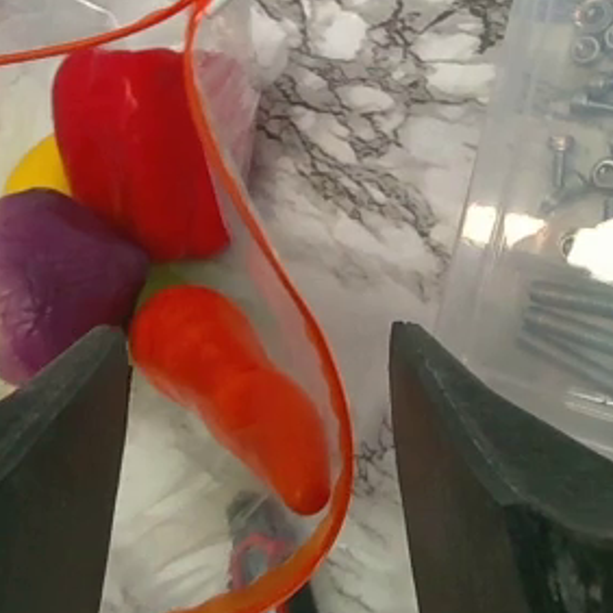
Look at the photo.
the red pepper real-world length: 8.2 cm.
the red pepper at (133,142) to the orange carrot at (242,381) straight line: 11.8 cm.
